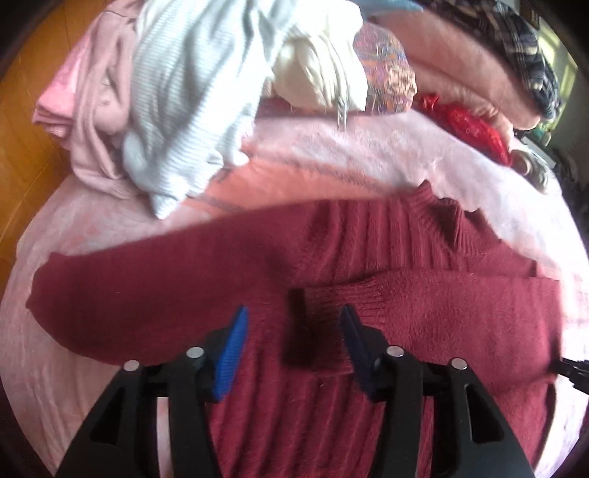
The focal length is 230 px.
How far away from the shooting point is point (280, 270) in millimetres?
201

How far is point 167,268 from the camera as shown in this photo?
0.207m

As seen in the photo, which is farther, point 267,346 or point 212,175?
point 212,175

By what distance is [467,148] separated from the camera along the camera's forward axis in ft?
1.217

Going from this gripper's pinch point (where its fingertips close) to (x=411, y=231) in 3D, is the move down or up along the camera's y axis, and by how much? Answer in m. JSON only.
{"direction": "up", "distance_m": 0.056}

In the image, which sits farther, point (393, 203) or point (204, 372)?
point (393, 203)

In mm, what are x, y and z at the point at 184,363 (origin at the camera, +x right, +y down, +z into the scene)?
(-40, 41, 68)

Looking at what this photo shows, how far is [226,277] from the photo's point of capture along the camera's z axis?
0.200 meters

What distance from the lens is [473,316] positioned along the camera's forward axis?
0.174 metres

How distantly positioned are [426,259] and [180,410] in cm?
24.0

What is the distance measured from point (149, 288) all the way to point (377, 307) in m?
0.221

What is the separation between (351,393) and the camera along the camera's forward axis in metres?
0.146

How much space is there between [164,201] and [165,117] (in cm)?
10.5

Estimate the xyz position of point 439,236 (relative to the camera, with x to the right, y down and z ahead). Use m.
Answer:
(0.171, -0.016, 0.225)

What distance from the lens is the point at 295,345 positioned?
16.7 centimetres

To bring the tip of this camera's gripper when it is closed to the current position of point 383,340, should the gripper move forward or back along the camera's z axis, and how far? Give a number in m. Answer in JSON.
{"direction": "back", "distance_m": 0.046}

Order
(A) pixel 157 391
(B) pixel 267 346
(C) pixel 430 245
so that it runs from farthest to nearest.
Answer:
(C) pixel 430 245, (B) pixel 267 346, (A) pixel 157 391

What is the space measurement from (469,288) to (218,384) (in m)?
0.250

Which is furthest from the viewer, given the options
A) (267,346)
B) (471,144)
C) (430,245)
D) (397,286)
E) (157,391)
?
(471,144)

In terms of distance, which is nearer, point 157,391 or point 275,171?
point 157,391

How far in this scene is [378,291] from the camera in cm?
18.8

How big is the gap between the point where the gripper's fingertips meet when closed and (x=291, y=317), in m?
0.052

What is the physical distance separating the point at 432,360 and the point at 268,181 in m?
0.273

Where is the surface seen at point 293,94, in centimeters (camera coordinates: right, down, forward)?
(-0.1, -20.7, 24.6)

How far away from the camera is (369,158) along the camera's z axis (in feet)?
1.010

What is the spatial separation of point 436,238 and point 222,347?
0.246 meters

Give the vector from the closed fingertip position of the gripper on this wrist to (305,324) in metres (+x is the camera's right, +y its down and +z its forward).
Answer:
(0.009, 0.025, 0.045)
